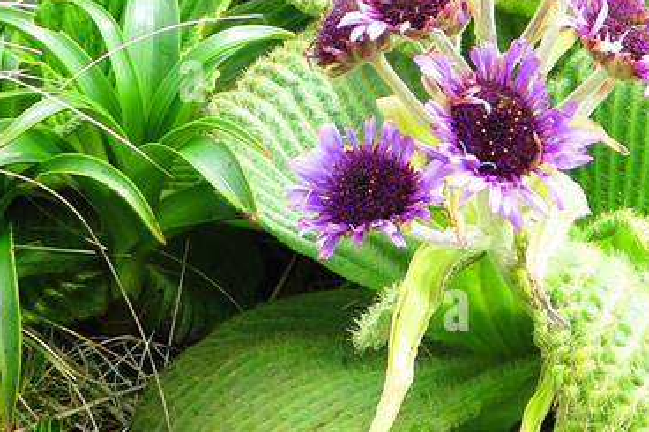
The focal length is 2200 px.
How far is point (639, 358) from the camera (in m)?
1.13
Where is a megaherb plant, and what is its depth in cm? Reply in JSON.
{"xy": [618, 244], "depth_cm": 127.1}
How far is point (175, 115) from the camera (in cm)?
145.9
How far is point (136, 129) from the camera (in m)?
1.44
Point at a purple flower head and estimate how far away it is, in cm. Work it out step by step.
Position in the image: (499, 126)
Endpoints: (443, 57), (537, 193)
Apparent size = sqrt((537 - 443)**2 + (193 - 57)**2) = 165 px
Actual size ~ 8.0 cm
Distance from the camera = focal length * actual size / apparent size = 2200 * 8.0 / 165 = 106.7 cm
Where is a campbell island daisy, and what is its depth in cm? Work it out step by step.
Position in the image: (360, 187)
Endpoints: (291, 200), (431, 173)
Apparent size = sqrt((431 - 291)**2 + (200 - 173)**2) = 143 px
Actual size ~ 7.1 cm
Distance from the camera = focal length * actual size / apparent size = 2200 * 7.1 / 143 = 109.2 cm
